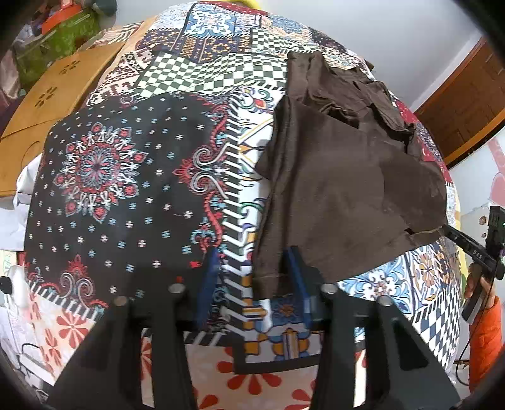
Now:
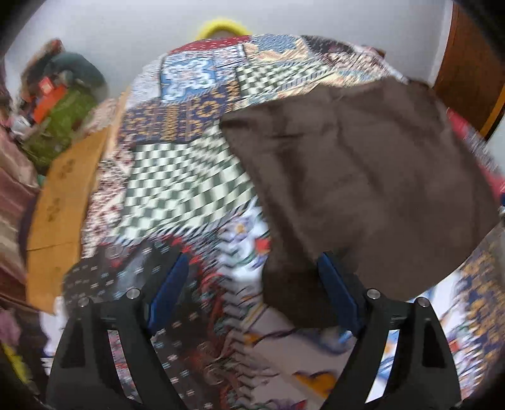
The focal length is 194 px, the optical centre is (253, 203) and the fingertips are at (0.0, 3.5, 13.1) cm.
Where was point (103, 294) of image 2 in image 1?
[106, 121]
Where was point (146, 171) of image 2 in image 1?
[161, 69]
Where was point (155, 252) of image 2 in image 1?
[172, 99]
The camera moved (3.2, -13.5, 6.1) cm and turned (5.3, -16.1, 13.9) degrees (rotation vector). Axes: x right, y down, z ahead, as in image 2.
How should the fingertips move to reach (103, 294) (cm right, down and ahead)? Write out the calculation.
In image 1: (106, 121)
Lens distortion: too large to triangulate
Estimated depth ≈ 14.2 cm
Right of the camera ≈ -15.9 cm
Down from the camera ≈ 9.6 cm
From the fingertips = (right, down, depth) - fingertips = (-15.9, 9.6, 14.2) - (0.0, 3.5, 13.1) = (-15.9, 6.1, 1.1) cm
Is that point where the fingertips would close? no
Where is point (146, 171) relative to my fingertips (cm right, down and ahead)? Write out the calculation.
In image 1: (161, 69)
Lens distortion: too large to triangulate
Estimated depth ≈ 28.1 cm
Right of the camera ≈ -17.5 cm
Down from the camera ≈ -5.3 cm
From the fingertips = (right, down, depth) - fingertips = (-17.5, -5.3, 28.1) - (0.0, 3.5, 13.1) = (-17.5, -8.8, 15.0) cm
Is that point where the fingertips would close? no
